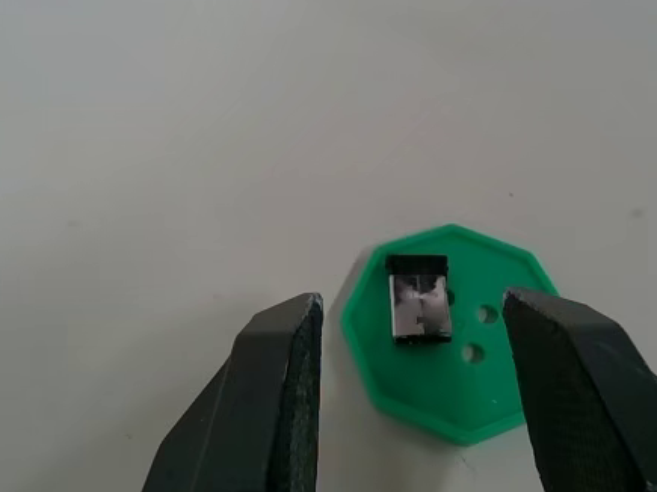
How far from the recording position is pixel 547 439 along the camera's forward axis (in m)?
0.079

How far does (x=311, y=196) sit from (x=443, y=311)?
0.135 ft

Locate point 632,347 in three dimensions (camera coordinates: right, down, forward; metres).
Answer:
(0.037, 0.013, 0.070)

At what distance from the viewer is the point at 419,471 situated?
0.101 meters

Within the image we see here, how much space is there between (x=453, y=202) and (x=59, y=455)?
0.093 m

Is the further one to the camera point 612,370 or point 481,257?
point 481,257

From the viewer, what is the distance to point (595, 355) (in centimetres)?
6.9

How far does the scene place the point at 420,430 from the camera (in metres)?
0.105

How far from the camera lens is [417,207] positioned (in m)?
0.133

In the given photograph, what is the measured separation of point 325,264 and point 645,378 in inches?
2.78

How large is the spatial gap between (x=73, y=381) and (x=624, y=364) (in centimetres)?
9.4

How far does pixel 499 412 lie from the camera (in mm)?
105

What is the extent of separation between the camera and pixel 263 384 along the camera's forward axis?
6.9 cm

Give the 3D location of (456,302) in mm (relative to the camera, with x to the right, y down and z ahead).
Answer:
(26, 11, 117)

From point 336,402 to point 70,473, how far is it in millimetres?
47

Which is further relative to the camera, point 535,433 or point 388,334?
point 388,334

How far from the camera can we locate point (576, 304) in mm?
85

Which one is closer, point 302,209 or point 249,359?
point 249,359

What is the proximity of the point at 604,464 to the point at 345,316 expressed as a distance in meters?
0.061

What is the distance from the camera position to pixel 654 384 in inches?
2.54

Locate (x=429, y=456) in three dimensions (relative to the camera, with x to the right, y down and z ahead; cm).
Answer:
(1.8, 3.7, 10.2)
